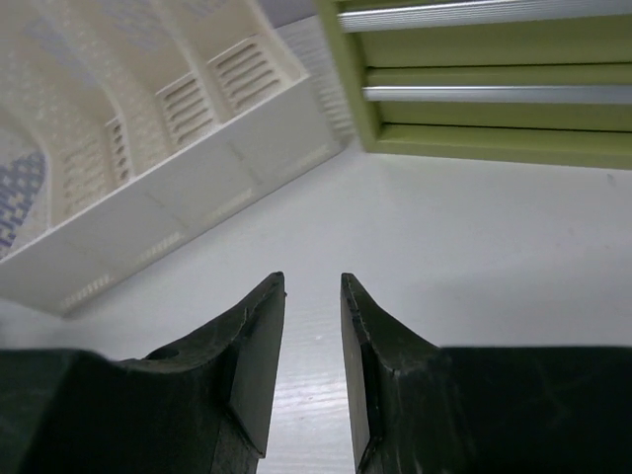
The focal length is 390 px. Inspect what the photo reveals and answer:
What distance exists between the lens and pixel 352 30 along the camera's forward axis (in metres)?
0.24

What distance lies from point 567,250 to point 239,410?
0.26m

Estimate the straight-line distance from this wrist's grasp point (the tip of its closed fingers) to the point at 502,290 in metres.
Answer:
0.17

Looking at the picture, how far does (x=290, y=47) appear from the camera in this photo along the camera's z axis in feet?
1.55

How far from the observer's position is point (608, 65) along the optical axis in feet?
0.72

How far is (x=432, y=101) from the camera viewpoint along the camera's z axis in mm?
280

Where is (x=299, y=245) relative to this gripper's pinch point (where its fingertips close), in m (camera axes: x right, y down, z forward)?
(-0.015, -0.010, 0.182)

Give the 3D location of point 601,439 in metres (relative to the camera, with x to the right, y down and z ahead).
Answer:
(0.021, 0.016, 0.029)

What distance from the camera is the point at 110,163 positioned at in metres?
0.46

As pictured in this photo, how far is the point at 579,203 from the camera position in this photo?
0.895ft

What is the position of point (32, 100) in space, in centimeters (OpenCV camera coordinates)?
(-34.2, -15.8, 45.0)

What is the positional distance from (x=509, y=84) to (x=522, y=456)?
0.886 feet

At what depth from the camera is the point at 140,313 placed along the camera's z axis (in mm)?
349

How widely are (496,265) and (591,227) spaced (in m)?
0.07

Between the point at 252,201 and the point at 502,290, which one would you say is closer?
the point at 502,290

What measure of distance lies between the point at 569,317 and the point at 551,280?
0.03 m

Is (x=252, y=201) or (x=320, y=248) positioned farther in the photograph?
(x=252, y=201)

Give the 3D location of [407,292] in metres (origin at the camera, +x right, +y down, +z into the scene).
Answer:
(0.060, 0.042, 0.281)

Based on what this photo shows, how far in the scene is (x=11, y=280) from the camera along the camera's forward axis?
0.32m

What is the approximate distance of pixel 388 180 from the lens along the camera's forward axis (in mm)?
334

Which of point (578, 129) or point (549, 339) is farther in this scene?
point (578, 129)

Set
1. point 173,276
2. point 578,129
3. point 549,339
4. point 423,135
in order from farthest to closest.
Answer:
1. point 173,276
2. point 423,135
3. point 578,129
4. point 549,339

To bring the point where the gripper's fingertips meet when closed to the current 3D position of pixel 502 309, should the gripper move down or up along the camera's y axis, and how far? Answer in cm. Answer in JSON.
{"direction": "down", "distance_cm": 3.1}

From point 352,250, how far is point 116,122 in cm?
38.0

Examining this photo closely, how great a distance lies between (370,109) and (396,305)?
0.15 metres

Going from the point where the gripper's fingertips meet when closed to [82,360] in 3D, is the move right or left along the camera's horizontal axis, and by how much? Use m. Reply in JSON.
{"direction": "left", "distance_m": 0.016}

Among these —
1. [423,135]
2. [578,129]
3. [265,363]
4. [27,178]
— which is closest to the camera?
[265,363]
